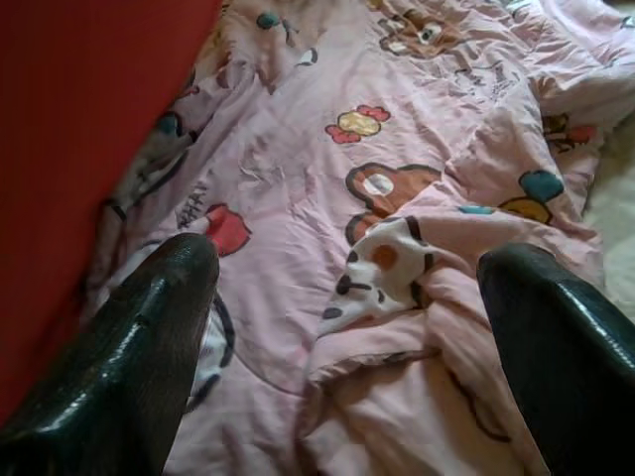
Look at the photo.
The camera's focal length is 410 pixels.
[INFO] more remote of the spot at pixel 248,370 and the spot at pixel 190,221: the spot at pixel 190,221
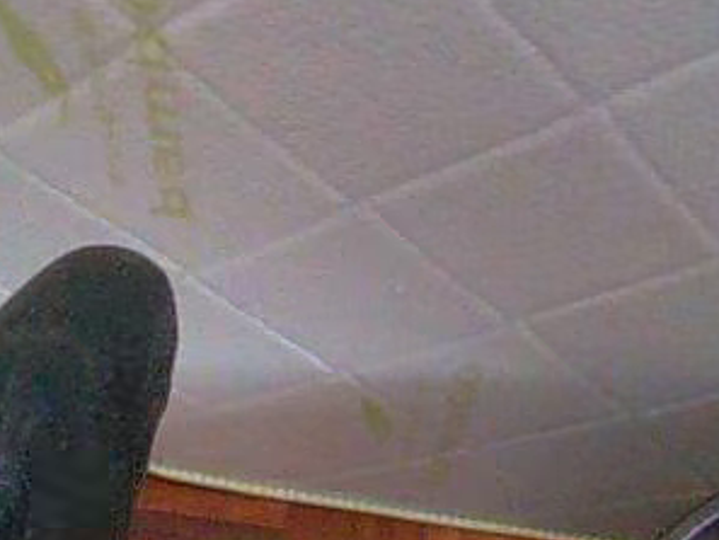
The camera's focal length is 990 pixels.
[INFO] more remote of the spot at pixel 105,267 and the spot at pixel 306,209: the spot at pixel 306,209
